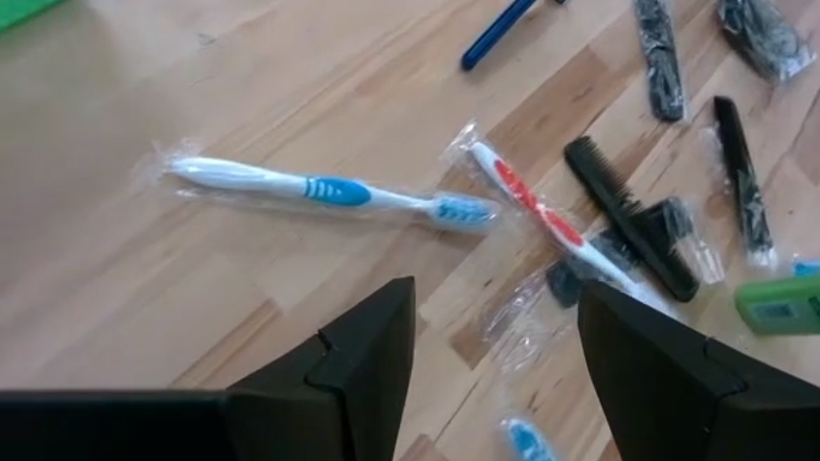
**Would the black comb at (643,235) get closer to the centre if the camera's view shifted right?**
yes

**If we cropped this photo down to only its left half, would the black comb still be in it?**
no

